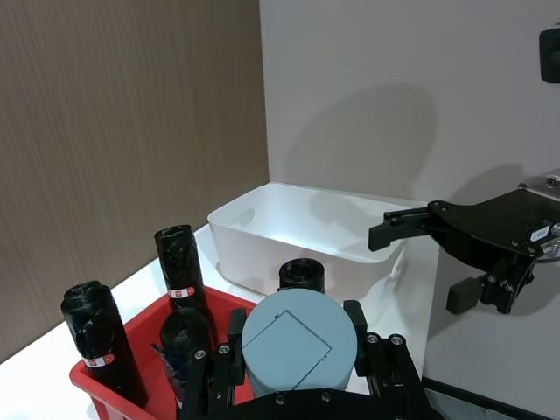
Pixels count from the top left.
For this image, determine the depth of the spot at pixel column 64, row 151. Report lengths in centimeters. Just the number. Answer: 48.6
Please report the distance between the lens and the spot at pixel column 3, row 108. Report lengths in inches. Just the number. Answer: 16.3
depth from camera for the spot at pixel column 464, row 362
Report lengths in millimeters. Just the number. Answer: 1038
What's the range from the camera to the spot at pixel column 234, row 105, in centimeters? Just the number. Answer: 84.1
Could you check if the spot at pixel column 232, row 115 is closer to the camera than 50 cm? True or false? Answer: False
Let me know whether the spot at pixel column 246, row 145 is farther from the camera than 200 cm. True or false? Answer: False
